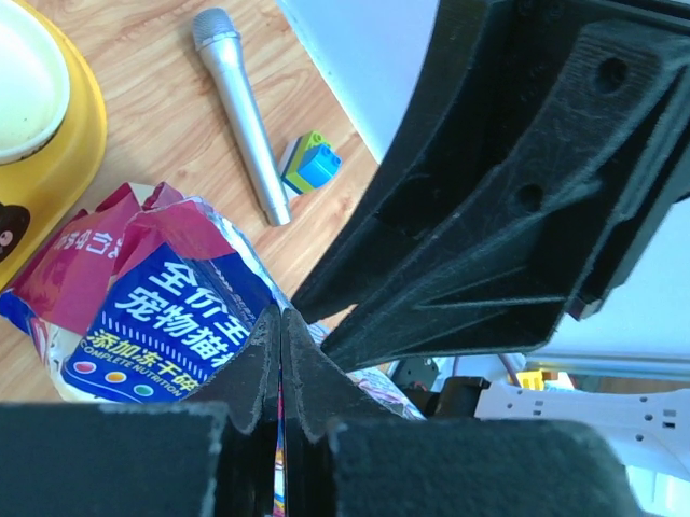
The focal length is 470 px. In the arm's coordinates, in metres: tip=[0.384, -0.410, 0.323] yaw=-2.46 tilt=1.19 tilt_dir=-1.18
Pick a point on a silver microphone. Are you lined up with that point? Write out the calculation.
Silver microphone: at (218, 45)
Where the gripper would land if lowered vertically: (66, 341)
Gap right in the picture ≈ 0.103 m
Gap up in the picture ≈ 0.297 m
Picture right, in the arm's axes = (cos(yaw), sin(yaw)) = (cos(-2.46), sin(-2.46)) = (-0.777, -0.630)
Picture up, in the arm's axes = (-sin(yaw), cos(yaw)) = (0.630, -0.777)
Move = gap right × picture right + gap up × picture up = 0.103 × (-0.777, -0.630) + 0.297 × (0.630, -0.777) = (0.107, -0.296) m
Goal = tip + move = (0.384, -0.410) + (0.107, -0.296) = (0.491, -0.706) m
Distance to move = √(0.107² + (-0.296)²) = 0.315 m
Lined up (within 0.02 m)? 0.315 ≥ 0.02, so no
